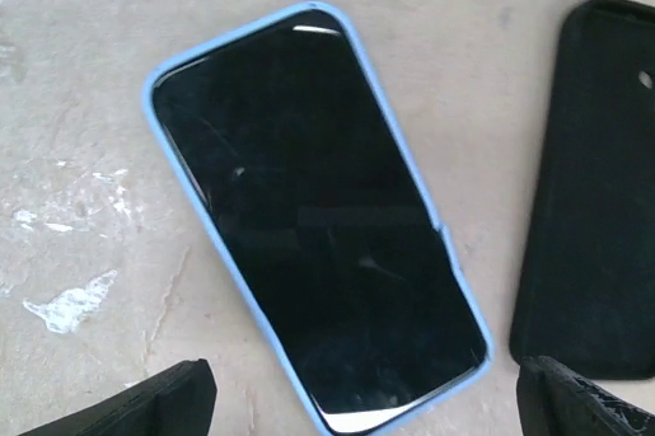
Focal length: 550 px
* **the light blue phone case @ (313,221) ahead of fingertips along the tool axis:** 6.1 centimetres
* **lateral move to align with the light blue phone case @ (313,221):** 2.1 centimetres left
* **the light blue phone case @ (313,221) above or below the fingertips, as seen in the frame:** above
